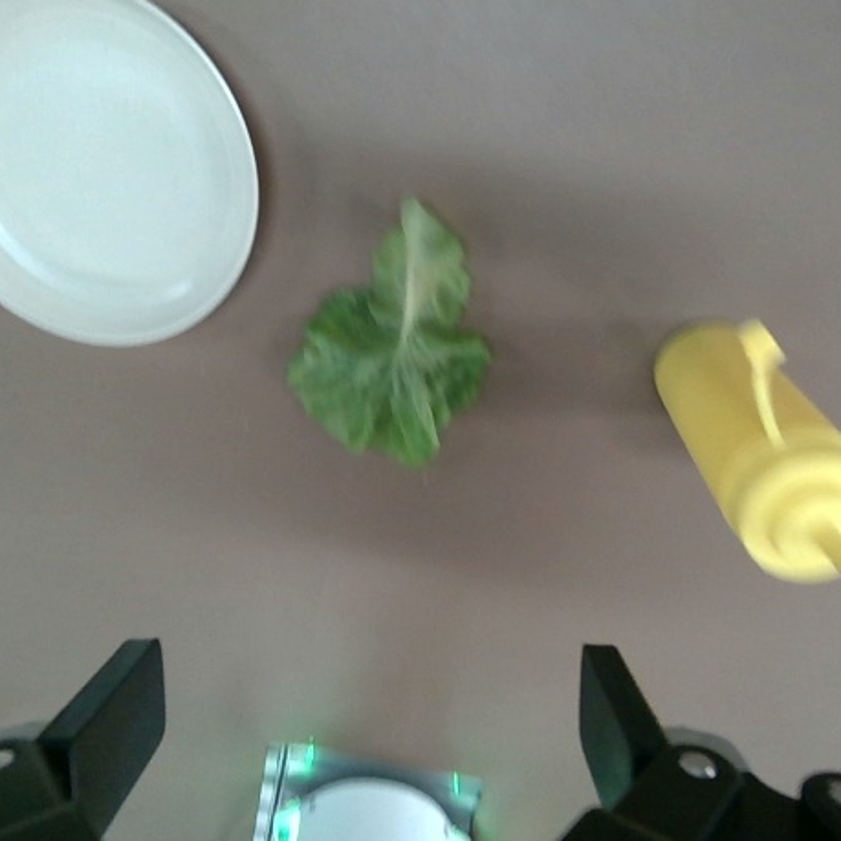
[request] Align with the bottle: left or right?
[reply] right
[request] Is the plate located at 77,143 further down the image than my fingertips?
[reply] no
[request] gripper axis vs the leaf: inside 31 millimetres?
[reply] no
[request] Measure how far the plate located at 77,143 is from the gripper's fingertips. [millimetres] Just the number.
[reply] 368
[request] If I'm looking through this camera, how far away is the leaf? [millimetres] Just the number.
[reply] 437
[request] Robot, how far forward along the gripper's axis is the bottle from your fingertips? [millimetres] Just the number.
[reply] 131
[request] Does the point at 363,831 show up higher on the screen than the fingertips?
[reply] no
